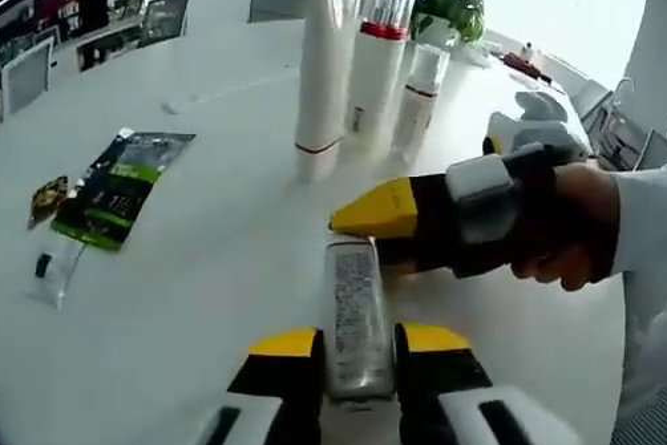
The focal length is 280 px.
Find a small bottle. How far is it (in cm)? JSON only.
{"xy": [429, 64], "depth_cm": 21.8}
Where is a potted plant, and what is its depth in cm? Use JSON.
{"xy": [448, 15], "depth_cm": 76.0}
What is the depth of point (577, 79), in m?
1.594
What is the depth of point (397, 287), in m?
0.178
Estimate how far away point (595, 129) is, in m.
1.605
